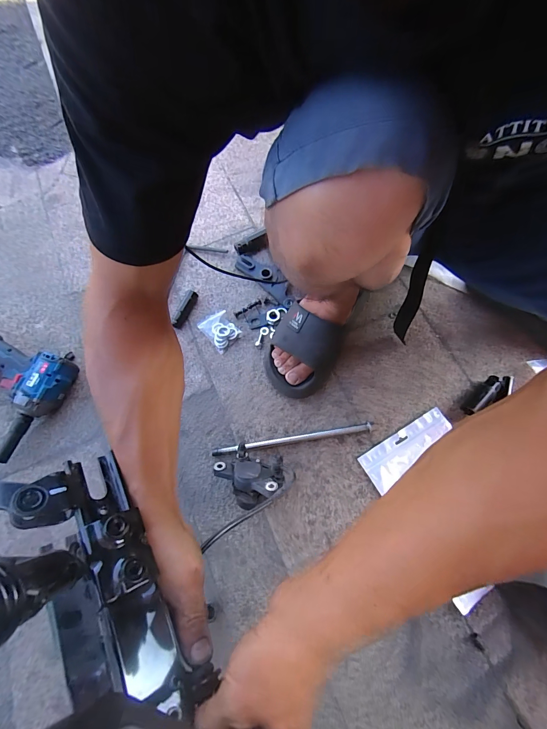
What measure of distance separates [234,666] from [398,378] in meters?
0.468

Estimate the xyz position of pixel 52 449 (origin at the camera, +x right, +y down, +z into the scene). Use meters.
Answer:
(-0.374, 0.144, 0.558)

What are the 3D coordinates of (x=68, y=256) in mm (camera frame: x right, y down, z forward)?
(-429, -227, 690)

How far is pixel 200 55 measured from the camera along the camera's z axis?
179mm

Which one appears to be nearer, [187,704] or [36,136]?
[187,704]

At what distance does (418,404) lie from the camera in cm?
54.8

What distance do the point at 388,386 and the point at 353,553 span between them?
390 millimetres

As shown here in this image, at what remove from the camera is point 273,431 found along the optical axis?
55.0 cm

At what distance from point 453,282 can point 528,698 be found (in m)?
0.613

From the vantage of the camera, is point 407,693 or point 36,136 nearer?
point 407,693

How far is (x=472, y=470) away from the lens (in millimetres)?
182

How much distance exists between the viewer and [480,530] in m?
0.172

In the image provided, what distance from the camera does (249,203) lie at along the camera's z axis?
702mm

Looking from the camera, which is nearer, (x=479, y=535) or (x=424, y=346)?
(x=479, y=535)

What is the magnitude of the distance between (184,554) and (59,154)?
935 mm

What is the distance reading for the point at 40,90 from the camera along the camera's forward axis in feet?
2.757

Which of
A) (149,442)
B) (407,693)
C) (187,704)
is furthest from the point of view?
(407,693)

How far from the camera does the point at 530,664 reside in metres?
0.428

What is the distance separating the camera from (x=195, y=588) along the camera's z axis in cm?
26.4

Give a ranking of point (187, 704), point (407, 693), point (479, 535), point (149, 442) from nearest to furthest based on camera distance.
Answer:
point (479, 535) → point (187, 704) → point (149, 442) → point (407, 693)

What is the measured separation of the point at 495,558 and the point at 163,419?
271 mm

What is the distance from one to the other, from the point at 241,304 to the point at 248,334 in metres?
0.065

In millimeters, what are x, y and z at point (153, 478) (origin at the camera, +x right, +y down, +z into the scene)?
(-109, 104, 299)
